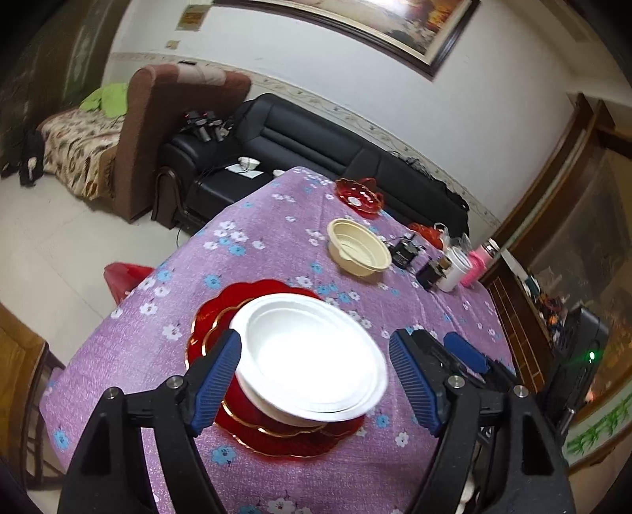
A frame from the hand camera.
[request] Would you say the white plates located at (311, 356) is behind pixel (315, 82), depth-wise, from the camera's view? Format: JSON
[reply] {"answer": false}
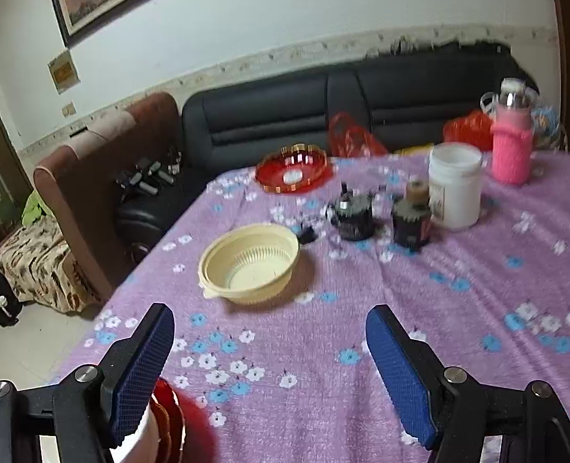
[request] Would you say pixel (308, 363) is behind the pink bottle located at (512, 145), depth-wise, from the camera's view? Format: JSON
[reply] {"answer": false}
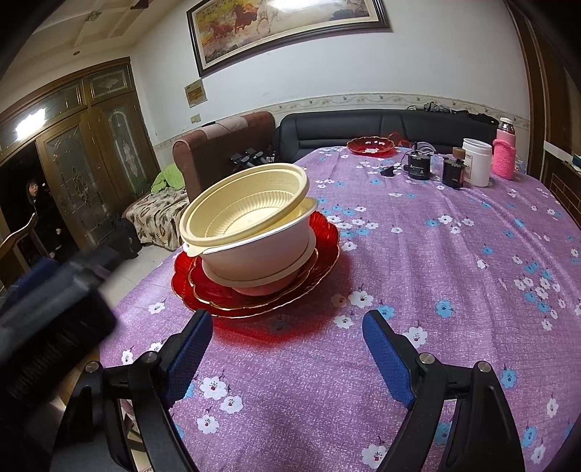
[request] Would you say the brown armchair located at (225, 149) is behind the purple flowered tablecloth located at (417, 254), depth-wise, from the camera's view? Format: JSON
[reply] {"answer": true}
